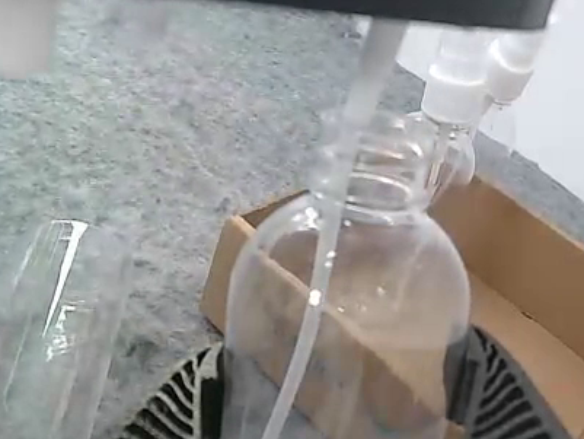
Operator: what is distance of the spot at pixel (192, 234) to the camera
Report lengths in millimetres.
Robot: 323 mm
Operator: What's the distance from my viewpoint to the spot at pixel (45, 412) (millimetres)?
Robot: 234 mm
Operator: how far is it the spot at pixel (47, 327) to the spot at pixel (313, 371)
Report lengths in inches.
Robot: 6.6 in
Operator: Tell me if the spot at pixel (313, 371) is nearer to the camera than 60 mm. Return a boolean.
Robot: false
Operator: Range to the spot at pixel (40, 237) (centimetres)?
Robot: 29.5 cm
